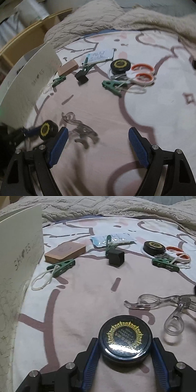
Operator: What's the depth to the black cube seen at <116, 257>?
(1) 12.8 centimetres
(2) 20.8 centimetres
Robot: 2
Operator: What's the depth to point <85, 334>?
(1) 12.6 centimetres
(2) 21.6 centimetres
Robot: 1
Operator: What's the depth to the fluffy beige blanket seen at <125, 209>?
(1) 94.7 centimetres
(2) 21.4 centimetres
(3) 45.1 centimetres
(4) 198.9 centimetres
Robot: 3
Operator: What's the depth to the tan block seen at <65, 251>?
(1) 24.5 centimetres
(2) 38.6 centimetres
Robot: 1
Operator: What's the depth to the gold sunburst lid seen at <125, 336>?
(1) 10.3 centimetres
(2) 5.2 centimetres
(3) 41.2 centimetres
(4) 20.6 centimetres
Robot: 1
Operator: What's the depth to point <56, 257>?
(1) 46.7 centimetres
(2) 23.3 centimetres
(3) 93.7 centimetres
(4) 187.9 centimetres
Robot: 2
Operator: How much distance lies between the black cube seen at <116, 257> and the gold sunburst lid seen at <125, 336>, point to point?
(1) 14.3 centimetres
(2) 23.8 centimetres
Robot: 1
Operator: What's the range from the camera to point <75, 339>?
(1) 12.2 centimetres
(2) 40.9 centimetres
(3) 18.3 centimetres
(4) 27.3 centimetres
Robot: 1
